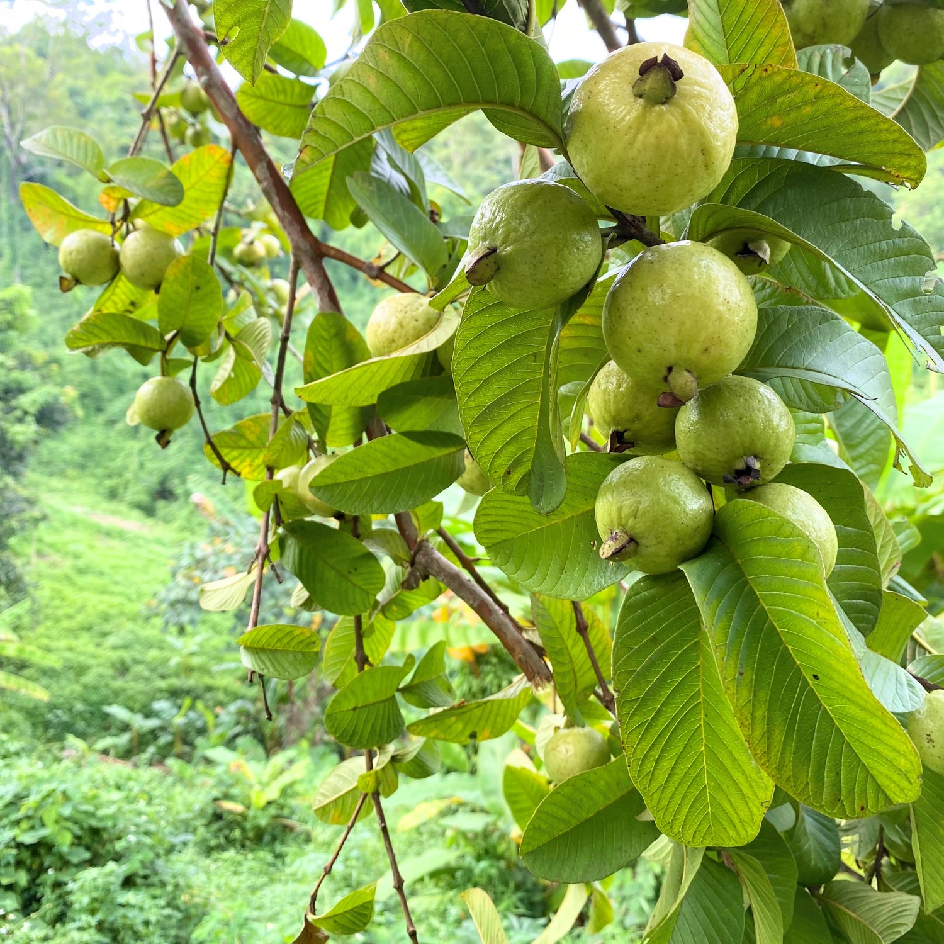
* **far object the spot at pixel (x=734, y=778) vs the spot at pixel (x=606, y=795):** The spot at pixel (x=606, y=795)
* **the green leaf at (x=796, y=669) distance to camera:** 360 mm
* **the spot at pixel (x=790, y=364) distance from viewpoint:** 411 mm
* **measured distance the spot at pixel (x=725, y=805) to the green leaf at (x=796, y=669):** 76 mm
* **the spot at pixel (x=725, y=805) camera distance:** 402 mm
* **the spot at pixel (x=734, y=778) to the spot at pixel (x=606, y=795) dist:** 133 mm
